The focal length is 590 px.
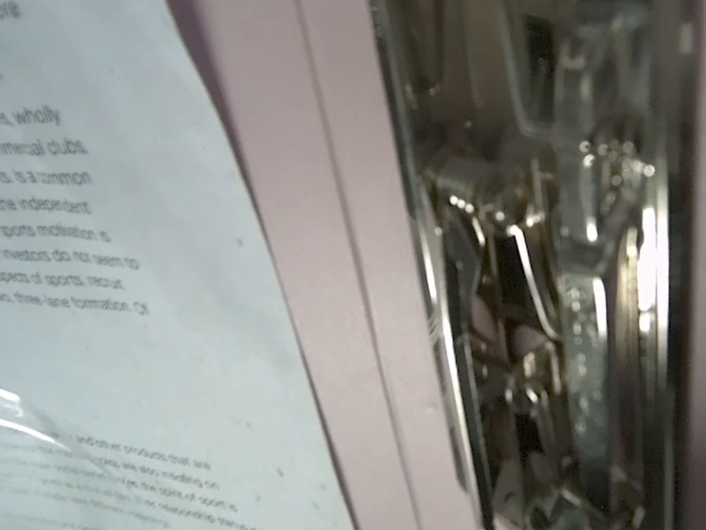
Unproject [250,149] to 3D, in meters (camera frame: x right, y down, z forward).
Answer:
(-0.015, -0.017, 0.100)

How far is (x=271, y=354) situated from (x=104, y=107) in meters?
0.050

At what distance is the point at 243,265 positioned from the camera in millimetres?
116

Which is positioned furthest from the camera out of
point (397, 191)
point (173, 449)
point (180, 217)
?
point (173, 449)

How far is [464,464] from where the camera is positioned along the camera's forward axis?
0.095m

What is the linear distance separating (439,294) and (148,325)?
0.080 meters

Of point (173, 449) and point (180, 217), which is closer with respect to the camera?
point (180, 217)

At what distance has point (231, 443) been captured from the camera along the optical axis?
14.8 cm

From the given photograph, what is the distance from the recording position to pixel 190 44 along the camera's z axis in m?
0.097

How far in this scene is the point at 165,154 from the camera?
4.40 inches

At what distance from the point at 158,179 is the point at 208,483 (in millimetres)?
79

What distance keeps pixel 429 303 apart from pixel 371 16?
0.123 feet

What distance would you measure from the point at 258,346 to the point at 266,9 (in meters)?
0.063

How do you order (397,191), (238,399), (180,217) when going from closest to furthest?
(397,191), (180,217), (238,399)

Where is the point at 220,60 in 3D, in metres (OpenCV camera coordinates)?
(-0.018, -0.029, 0.095)

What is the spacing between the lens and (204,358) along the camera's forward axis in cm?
13.7

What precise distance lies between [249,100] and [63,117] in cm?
4.3

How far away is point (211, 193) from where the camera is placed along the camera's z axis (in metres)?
0.110

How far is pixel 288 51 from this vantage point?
85 mm

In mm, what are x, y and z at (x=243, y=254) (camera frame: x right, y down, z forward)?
(-18, -2, 114)

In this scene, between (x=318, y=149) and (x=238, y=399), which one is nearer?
(x=318, y=149)

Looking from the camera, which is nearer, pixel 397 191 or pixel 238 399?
pixel 397 191

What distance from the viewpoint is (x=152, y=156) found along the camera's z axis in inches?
4.48
